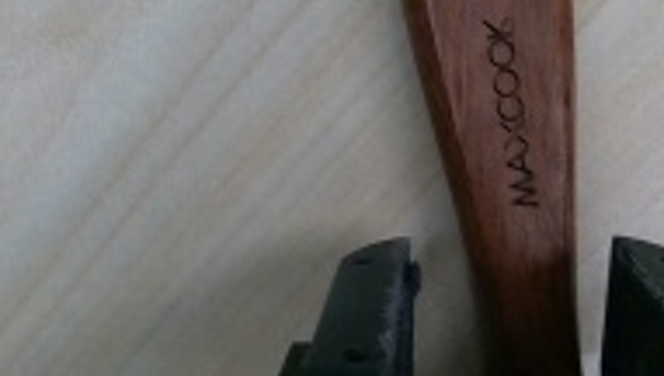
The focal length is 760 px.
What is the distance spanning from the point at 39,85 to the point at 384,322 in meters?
0.070

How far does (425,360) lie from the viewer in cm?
11.6

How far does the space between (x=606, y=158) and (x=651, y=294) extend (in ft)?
0.127

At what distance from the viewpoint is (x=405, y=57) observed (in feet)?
0.376

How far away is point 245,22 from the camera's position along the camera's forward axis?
116 millimetres

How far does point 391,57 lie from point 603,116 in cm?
3.4

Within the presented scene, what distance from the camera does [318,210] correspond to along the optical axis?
11.7 cm

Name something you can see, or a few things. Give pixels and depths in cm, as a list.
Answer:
- spoon handle (509,134): 10.2 cm

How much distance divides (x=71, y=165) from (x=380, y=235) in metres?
0.047

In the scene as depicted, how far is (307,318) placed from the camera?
0.118m

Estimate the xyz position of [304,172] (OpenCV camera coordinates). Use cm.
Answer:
(-0.4, -0.2, 11.7)

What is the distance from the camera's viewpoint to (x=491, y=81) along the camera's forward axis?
0.336 feet

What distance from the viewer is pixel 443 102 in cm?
10.6

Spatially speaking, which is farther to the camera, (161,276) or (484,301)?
(161,276)

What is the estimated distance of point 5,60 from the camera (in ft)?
0.392

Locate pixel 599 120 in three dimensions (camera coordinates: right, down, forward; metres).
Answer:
(0.041, -0.011, 0.113)
